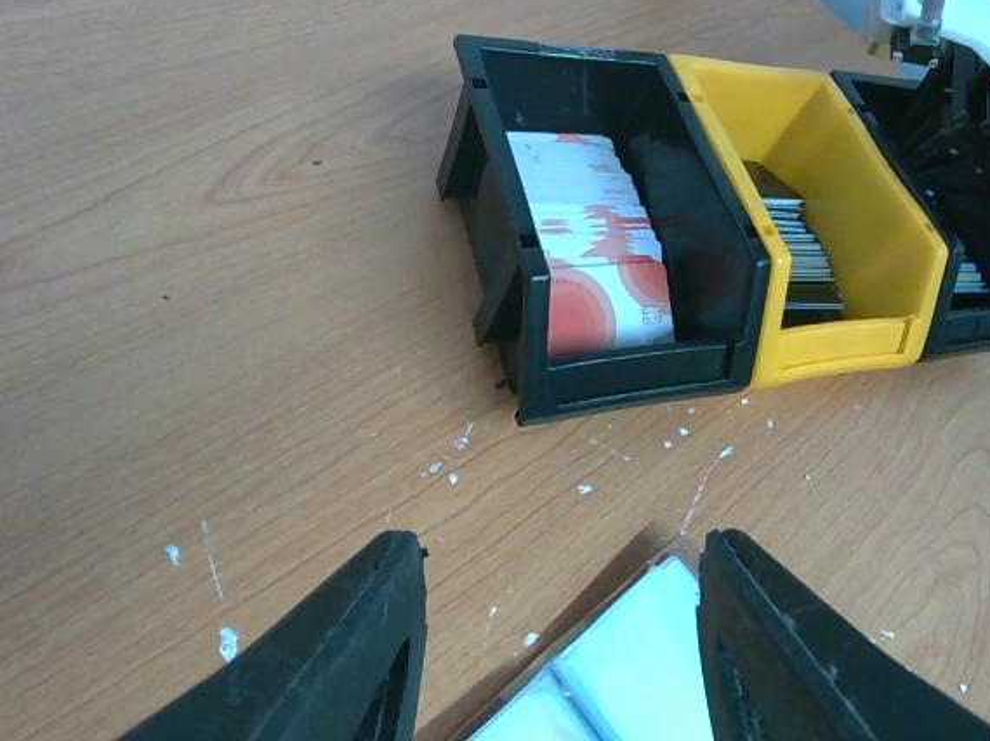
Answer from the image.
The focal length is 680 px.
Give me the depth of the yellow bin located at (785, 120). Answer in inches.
about 17.0in
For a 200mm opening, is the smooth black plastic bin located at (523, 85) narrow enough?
yes
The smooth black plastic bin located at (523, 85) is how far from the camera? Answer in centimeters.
about 35.2cm
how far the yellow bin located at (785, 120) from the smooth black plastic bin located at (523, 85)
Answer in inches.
about 7.2in
